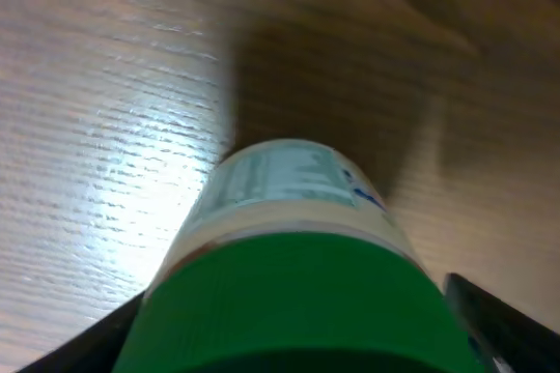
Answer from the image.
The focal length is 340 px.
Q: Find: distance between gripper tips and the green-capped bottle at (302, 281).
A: 4.6 cm
